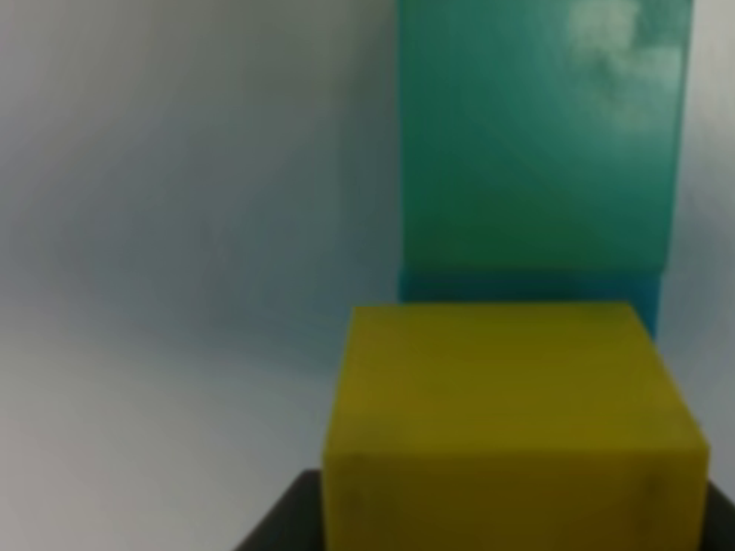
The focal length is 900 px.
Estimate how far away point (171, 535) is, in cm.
21.1
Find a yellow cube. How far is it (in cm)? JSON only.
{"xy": [510, 468], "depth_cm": 10.0}
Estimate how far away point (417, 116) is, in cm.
13.9
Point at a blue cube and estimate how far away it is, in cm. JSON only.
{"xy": [526, 288], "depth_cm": 14.8}
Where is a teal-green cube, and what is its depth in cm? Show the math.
Position in the image: (541, 128)
Endpoints: (402, 122), (680, 122)
Apparent size = 680 − 402 = 278 px
Physical size ≈ 4.3 cm
Depth = focal length × physical size / apparent size = 900 × 4.3 / 278 = 13.9 cm
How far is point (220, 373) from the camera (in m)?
0.19
